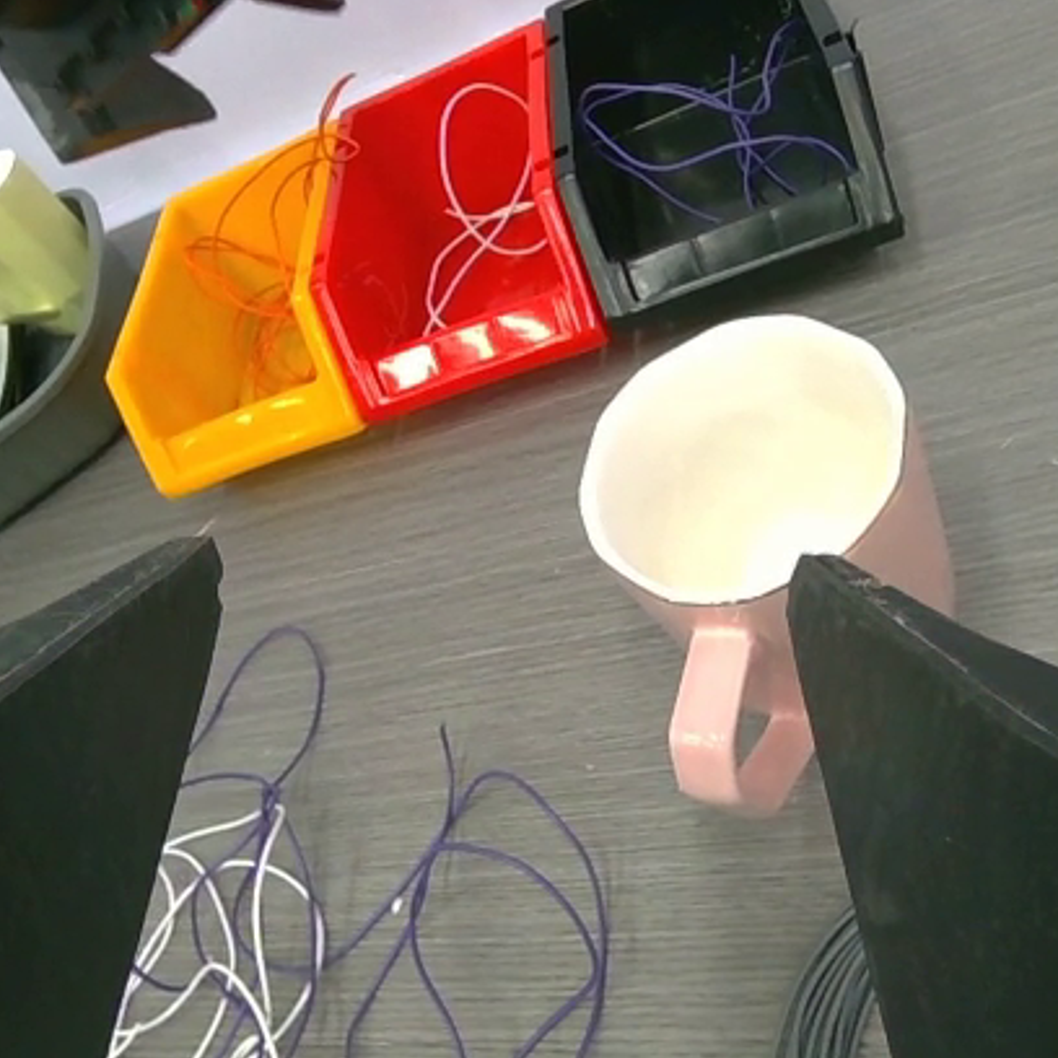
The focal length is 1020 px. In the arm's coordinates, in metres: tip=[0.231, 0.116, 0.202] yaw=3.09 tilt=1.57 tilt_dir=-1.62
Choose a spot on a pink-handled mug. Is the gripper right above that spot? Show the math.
Pink-handled mug: pixel (758, 447)
Spot straight below the gripper: (843, 922)
Gap right in the image: about 0.019 m (measured in the arm's xy plane; from this camera angle, the point appears left of the landing spot)
Gap up in the image: about 0.104 m
Image right, in the arm's axes = (cos(yaw), sin(yaw)) = (cos(3.09), sin(3.09)) = (-0.999, 0.052)
Image up, in the arm's axes = (-sin(yaw), cos(yaw)) = (-0.052, -0.999)
Move = gap right * image right + gap up * image up = 0.019 * (-0.999, 0.052) + 0.104 * (-0.052, -0.999) = (-0.024, -0.103) m
Goal = tip + move = (0.231, 0.116) + (-0.024, -0.103) = (0.207, 0.013) m
Distance to move = sqrt((-0.024)^2 + (-0.103)^2) = 0.106 m
Lined up (within 0.02 m)? 0.106 >= 0.02, so no
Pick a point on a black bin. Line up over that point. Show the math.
Black bin: pixel (724, 19)
Spot straight below the gripper: (843, 922)
Gap right in the image: about 0.036 m (measured in the arm's xy plane; from this camera angle, the point appears left of the landing spot)
Gap up in the image: about 0.392 m
Image right, in the arm's axes = (cos(yaw), sin(yaw)) = (cos(3.09), sin(3.09)) = (-0.999, 0.052)
Image up, in the arm's axes = (-sin(yaw), cos(yaw)) = (-0.052, -0.999)
Move = gap right * image right + gap up * image up = 0.036 * (-0.999, 0.052) + 0.392 * (-0.052, -0.999) = (-0.056, -0.390) m
Goal = tip + move = (0.231, 0.116) + (-0.056, -0.390) = (0.175, -0.274) m
Distance to move = sqrt((-0.056)^2 + (-0.390)^2) = 0.394 m
Already lined up (within 0.02 m)? 0.394 >= 0.02, so no
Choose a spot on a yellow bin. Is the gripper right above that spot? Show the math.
Yellow bin: pixel (229, 385)
Spot straight below the gripper: (843, 922)
Gap right in the image: about -0.263 m
Gap up in the image: about 0.300 m
Image right, in the arm's axes = (cos(yaw), sin(yaw)) = (cos(3.09), sin(3.09)) = (-0.999, 0.052)
Image up, in the arm's axes = (-sin(yaw), cos(yaw)) = (-0.052, -0.999)
Move = gap right * image right + gap up * image up = -0.263 * (-0.999, 0.052) + 0.300 * (-0.052, -0.999) = (0.247, -0.313) m
Goal = tip + move = (0.231, 0.116) + (0.247, -0.313) = (0.478, -0.197) m
Distance to move = sqrt(0.247^2 + (-0.313)^2) = 0.399 m
Lined up (within 0.02 m)? 0.399 >= 0.02, so no
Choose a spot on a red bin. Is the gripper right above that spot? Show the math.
Red bin: pixel (452, 286)
Spot straight below the gripper: (843, 922)
Gap right in the image: about -0.134 m
Gap up in the image: about 0.325 m
Image right, in the arm's axes = (cos(yaw), sin(yaw)) = (cos(3.09), sin(3.09)) = (-0.999, 0.052)
Image up, in the arm's axes = (-sin(yaw), cos(yaw)) = (-0.052, -0.999)
Move = gap right * image right + gap up * image up = -0.134 * (-0.999, 0.052) + 0.325 * (-0.052, -0.999) = (0.117, -0.332) m
Goal = tip + move = (0.231, 0.116) + (0.117, -0.332) = (0.348, -0.216) m
Distance to move = sqrt(0.117^2 + (-0.332)^2) = 0.352 m
Lined up (within 0.02 m)? 0.352 >= 0.02, so no
